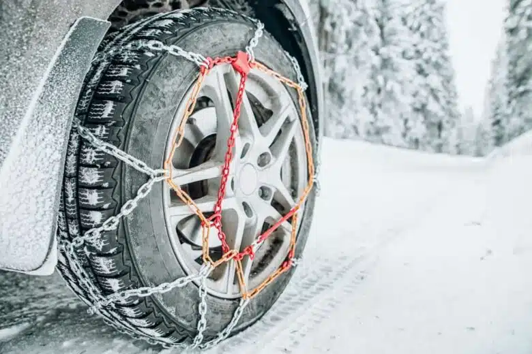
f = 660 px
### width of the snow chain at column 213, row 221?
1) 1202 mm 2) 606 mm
2

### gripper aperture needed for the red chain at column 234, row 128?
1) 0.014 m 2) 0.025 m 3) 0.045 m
1

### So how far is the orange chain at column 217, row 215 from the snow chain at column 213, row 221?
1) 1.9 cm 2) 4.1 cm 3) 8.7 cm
1

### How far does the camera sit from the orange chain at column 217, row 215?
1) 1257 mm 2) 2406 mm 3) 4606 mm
1

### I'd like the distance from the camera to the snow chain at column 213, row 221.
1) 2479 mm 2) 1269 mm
2

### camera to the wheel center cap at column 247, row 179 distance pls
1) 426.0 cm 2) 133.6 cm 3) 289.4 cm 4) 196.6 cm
2

